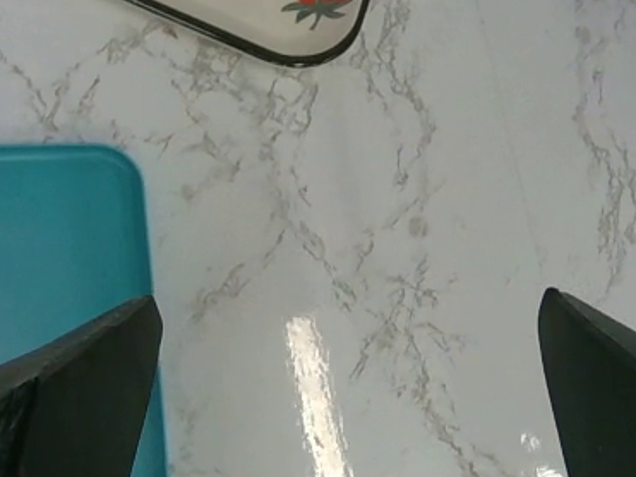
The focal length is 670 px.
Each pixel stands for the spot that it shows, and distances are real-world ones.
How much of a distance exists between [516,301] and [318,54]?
190mm

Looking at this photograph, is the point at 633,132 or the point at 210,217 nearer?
the point at 210,217

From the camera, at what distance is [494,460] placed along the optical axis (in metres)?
0.388

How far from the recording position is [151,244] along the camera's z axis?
346mm

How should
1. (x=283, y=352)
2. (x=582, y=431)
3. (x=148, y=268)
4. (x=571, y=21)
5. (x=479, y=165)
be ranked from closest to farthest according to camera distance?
(x=582, y=431) < (x=148, y=268) < (x=283, y=352) < (x=479, y=165) < (x=571, y=21)

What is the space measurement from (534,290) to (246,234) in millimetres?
184

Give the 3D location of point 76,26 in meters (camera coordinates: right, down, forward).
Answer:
(-0.125, -0.110, 0.350)

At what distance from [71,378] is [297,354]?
0.850 feet

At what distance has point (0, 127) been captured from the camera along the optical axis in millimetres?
333

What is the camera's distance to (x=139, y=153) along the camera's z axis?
351 mm

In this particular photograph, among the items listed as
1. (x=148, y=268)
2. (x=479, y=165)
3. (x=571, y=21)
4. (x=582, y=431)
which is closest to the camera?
(x=582, y=431)

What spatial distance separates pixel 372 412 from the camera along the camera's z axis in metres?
0.370

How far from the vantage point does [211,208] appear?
0.359 metres

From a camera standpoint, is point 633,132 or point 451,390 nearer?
point 451,390

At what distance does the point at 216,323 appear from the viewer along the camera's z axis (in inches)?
13.81

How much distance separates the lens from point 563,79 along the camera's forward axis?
444 mm

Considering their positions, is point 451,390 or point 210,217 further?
point 451,390

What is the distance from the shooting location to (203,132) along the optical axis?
363 millimetres

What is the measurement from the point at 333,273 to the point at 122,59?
160 millimetres

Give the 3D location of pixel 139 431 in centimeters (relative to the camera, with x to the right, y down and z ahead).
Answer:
(-3.6, 3.9, 13.9)

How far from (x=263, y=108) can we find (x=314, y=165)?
42 mm

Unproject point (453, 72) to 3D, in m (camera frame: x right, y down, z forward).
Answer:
(0.085, -0.104, 0.418)

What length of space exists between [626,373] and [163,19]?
32.7 cm
